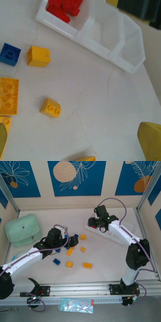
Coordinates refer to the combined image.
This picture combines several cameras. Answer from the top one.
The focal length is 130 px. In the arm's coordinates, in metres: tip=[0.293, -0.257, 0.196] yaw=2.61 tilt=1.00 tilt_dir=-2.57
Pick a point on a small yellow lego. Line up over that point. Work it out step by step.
Small yellow lego: pixel (50, 108)
Spot straight below the gripper: (13, 133)
Gap right in the picture: about 0.055 m
Gap up in the picture: about 0.045 m
Picture right, in the arm's axes = (cos(yaw), sin(yaw)) = (cos(2.61), sin(2.61)) = (-0.862, 0.507)
Picture up, in the arm's axes = (-sin(yaw), cos(yaw)) = (-0.507, -0.862)
Move = gap right * picture right + gap up * picture up = 0.055 * (-0.862, 0.507) + 0.045 * (-0.507, -0.862) = (-0.070, -0.011) m
Goal = tip + move = (0.293, -0.257) + (-0.070, -0.011) = (0.223, -0.268) m
Length of the move = sqrt((-0.070)^2 + (-0.011)^2) = 0.071 m
Already lined up (within 0.02 m)? 0.071 >= 0.02, so no
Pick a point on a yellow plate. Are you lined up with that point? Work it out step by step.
Yellow plate: pixel (7, 95)
Spot straight below the gripper: (13, 133)
Gap right in the picture: about -0.024 m
Gap up in the picture: about 0.060 m
Picture right, in the arm's axes = (cos(yaw), sin(yaw)) = (cos(2.61), sin(2.61)) = (-0.862, 0.507)
Picture up, in the arm's axes = (-sin(yaw), cos(yaw)) = (-0.507, -0.862)
Move = gap right * picture right + gap up * picture up = -0.024 * (-0.862, 0.507) + 0.060 * (-0.507, -0.862) = (-0.010, -0.064) m
Goal = tip + move = (0.293, -0.257) + (-0.010, -0.064) = (0.283, -0.321) m
Length of the move = sqrt((-0.010)^2 + (-0.064)^2) = 0.065 m
Lined up (within 0.02 m)? 0.065 >= 0.02, so no
